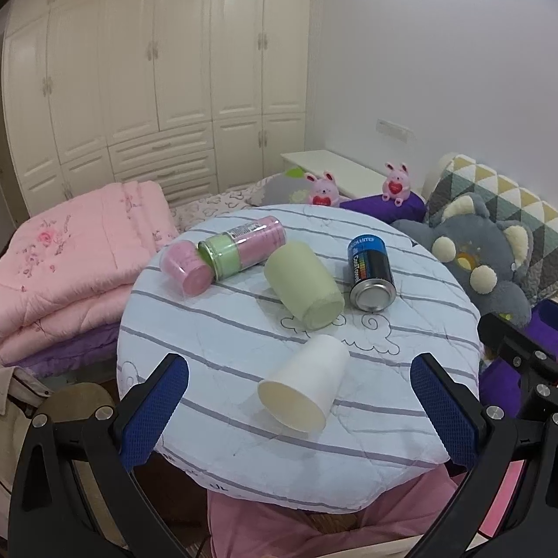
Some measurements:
### Where, left or right, would the grey plush be in a top-bottom flipped copy of the picture?
Right

### If a robot correctly reported which side of the pale green cup near [303, 285] the grey plush is on, what did it report, left or right?
Right

### In a depth visualization where nearer surfaces are drawn brighter, which would appear brighter, the white paper cup near [303, 381] or the grey plush?
The white paper cup

### If a sensor reports each object's distance from the lens in meters, which reading would be higher, the white paper cup near [303, 381] or the pale green cup near [303, 285]?
The pale green cup

### Once the picture is rotated 180 degrees, which would have the smaller top-origin y pixel value, the white paper cup near [303, 381] or the grey plush?
The white paper cup

### Does the grey plush miss out on being the more distant of it and the pale green cup near [303, 285] from the lens?
No

